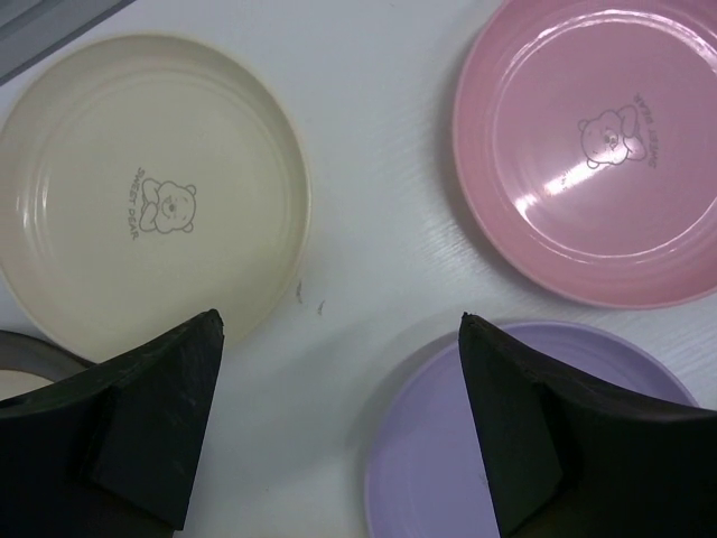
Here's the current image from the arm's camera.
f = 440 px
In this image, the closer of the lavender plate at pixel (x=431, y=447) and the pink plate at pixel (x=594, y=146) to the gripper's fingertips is the lavender plate.
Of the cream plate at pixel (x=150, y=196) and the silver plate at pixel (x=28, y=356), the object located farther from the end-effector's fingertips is the silver plate.
